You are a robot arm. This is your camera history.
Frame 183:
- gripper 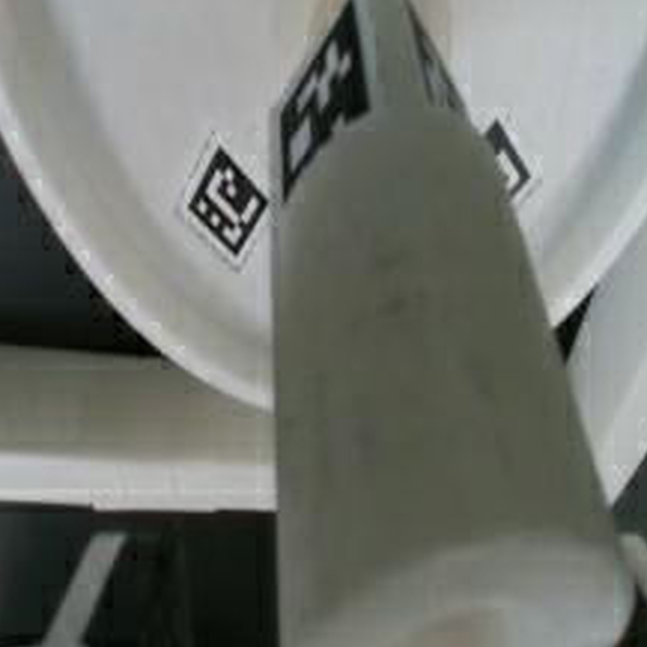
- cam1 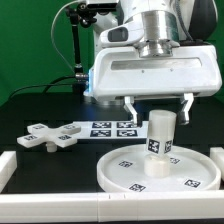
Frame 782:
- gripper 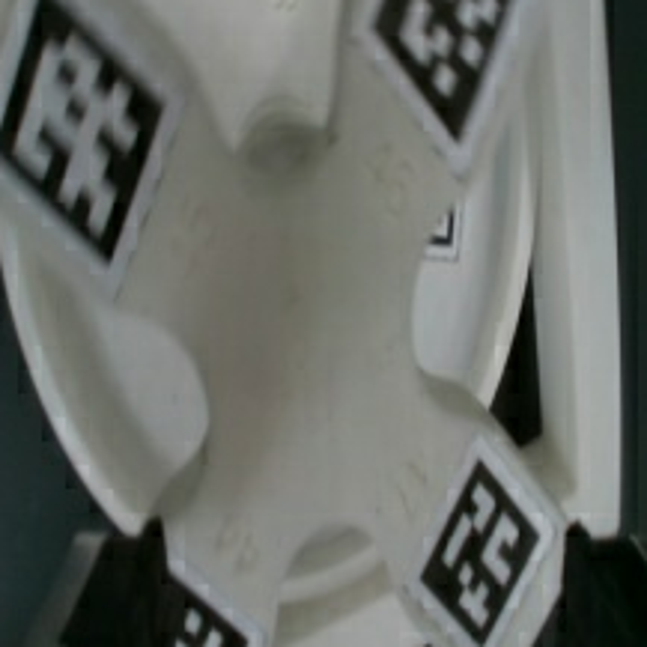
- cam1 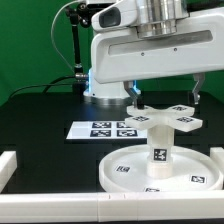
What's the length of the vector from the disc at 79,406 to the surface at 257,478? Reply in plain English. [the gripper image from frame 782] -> Somewhere around 12.5 cm.
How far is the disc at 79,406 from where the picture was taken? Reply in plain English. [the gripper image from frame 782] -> 18.6 cm.
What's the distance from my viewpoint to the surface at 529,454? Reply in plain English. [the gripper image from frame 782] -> Looks like 22.5 cm.
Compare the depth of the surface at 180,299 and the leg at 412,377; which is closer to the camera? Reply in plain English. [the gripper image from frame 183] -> It looks like the leg at 412,377 is nearer.
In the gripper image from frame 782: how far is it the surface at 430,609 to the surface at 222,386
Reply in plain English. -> I'd say 5.3 cm.
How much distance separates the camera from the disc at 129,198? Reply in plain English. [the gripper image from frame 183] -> 15.9 cm from the camera.
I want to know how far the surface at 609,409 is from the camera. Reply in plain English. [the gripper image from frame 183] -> It's roughly 17.9 cm from the lens.
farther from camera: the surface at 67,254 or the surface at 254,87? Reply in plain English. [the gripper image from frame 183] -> The surface at 67,254, it's more distant.
